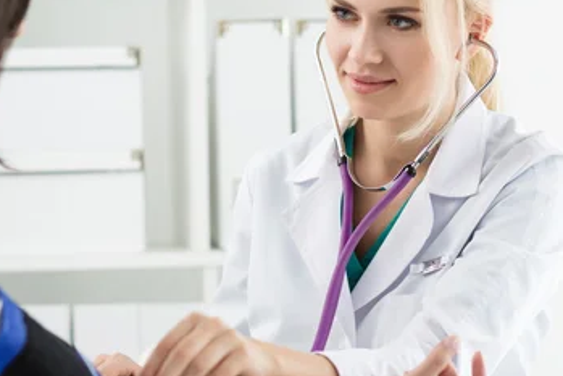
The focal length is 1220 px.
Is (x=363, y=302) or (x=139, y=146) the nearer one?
(x=363, y=302)

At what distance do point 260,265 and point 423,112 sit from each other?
32cm

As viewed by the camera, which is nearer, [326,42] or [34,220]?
[326,42]

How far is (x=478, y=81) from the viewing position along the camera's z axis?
1.83 m

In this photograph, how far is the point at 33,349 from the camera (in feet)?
2.95

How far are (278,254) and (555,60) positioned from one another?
108 cm

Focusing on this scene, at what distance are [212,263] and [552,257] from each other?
1.08 meters

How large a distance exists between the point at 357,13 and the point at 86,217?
0.99 metres

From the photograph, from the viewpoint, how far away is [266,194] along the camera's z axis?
179 cm

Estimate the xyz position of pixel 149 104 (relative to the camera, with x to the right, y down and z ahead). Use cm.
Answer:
(-31, -20, 284)

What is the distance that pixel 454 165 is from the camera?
1.64m

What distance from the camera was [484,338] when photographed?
1.40m

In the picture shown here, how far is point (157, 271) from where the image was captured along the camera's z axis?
9.50ft

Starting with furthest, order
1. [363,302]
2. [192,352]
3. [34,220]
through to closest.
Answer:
[34,220] > [363,302] > [192,352]

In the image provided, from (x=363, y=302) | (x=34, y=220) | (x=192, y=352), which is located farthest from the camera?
(x=34, y=220)

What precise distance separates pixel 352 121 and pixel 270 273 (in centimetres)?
29

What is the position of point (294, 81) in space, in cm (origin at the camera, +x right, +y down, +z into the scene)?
(3, -22, 252)

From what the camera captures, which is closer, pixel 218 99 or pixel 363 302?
pixel 363 302

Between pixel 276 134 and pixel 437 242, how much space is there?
94cm

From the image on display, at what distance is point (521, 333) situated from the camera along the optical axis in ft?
5.41

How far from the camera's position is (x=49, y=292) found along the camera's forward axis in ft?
9.32

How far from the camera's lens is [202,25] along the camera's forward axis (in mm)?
2476

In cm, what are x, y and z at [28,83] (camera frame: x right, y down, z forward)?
(-51, -21, 243)
